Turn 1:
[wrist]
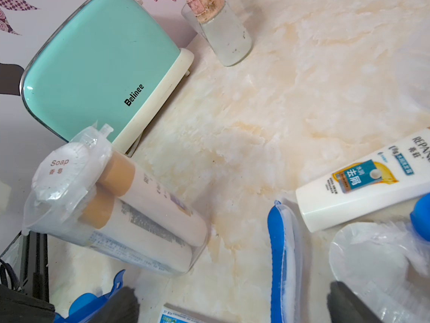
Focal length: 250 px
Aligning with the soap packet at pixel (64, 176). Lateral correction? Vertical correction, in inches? Left: 4.5 inches, then up: 0.0 inches.
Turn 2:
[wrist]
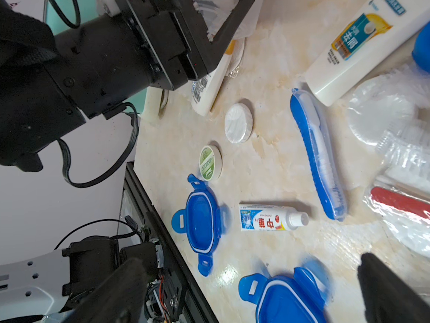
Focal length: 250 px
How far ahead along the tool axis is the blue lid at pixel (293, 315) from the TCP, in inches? Around 2.8 inches.
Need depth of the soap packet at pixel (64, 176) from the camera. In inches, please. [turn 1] Around 6.7 inches.
